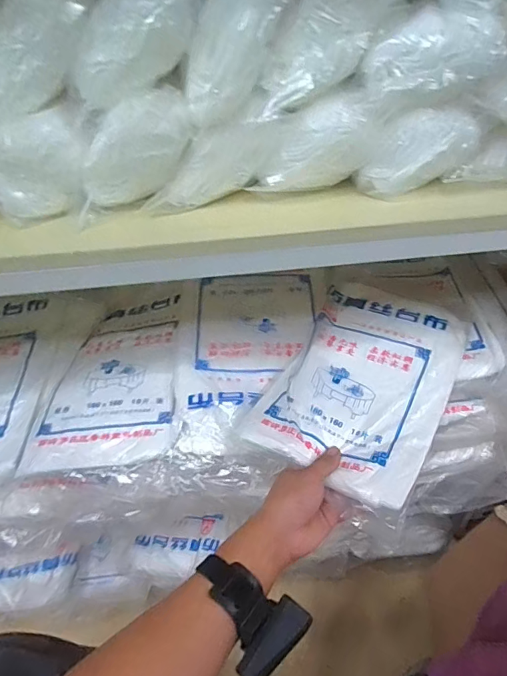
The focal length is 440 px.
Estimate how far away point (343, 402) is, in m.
0.573
